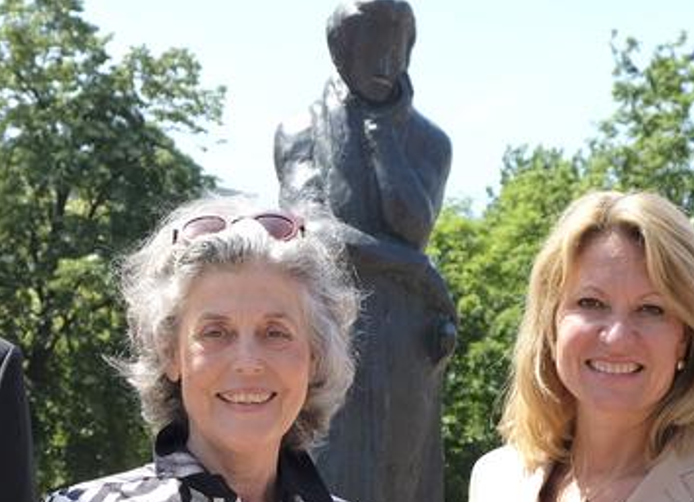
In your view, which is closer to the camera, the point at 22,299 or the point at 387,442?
the point at 387,442

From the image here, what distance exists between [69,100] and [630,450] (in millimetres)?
26266

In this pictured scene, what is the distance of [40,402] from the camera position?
1102 inches

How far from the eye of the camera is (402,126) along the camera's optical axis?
688 cm

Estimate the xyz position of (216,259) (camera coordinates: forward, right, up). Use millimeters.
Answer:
(2808, -218, -15)

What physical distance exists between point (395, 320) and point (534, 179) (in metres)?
34.8

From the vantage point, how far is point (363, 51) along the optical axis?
6.86 m

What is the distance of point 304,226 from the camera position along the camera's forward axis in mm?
2937

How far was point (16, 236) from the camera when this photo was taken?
2828 cm

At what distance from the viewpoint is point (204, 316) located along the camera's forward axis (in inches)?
110

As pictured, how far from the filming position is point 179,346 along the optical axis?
283cm

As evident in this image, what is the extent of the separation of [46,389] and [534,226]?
1483cm

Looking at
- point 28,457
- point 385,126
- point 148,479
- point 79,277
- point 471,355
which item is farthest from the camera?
point 471,355

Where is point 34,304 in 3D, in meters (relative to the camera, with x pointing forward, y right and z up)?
(28.12, -5.22, -0.91)

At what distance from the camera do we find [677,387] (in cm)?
314

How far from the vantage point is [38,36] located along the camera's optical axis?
28732 millimetres

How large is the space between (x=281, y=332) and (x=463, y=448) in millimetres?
35730

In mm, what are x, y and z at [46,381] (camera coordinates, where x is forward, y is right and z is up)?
(28017, -5018, -2182)

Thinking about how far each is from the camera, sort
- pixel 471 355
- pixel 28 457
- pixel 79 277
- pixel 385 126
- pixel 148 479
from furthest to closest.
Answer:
pixel 471 355, pixel 79 277, pixel 385 126, pixel 28 457, pixel 148 479

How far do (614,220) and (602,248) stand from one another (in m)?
0.06

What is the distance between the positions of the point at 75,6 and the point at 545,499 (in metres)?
26.9

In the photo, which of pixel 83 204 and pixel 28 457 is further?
pixel 83 204

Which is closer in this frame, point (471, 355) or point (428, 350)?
point (428, 350)
